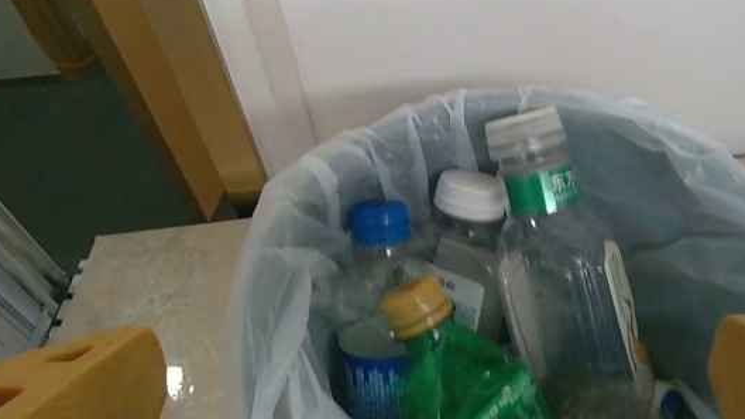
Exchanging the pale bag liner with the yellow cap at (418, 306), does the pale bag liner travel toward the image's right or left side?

right

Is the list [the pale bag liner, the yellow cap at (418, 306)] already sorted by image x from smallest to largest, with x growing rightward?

yes

